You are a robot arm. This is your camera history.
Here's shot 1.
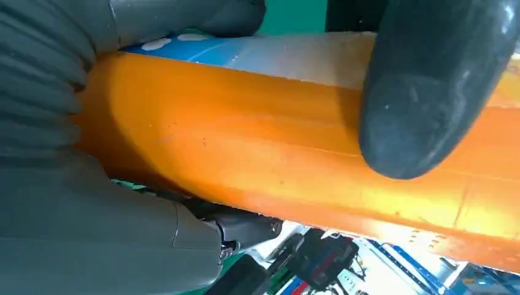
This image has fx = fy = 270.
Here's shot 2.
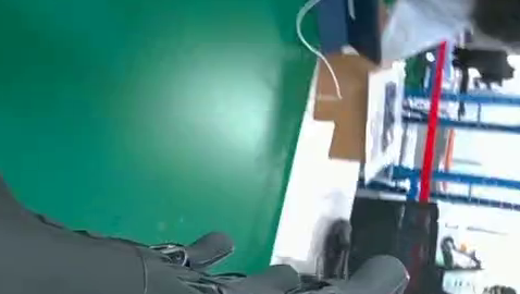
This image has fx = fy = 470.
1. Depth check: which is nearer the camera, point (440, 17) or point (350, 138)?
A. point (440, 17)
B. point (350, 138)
B.
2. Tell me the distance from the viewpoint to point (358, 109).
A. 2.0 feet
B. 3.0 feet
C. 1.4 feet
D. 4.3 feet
B.
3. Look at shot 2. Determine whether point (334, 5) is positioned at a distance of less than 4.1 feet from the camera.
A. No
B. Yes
B.
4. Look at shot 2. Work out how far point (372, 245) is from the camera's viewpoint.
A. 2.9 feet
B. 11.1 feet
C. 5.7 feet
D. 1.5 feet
C.
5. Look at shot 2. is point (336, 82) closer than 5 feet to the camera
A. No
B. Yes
B.
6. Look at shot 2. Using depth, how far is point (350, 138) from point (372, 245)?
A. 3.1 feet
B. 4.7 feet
A.
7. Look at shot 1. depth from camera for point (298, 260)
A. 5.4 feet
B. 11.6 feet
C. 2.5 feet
A.
